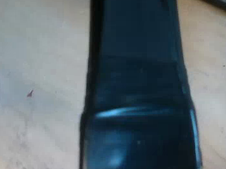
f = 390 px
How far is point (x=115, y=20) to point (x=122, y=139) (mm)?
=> About 28 mm.
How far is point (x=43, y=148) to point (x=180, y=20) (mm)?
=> About 138 mm.
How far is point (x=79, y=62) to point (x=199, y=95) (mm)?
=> About 92 mm.
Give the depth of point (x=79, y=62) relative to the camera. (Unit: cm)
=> Around 29.7 cm.
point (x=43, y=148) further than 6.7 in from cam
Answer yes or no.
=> Yes
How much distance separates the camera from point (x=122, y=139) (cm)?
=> About 8.3 cm from the camera.
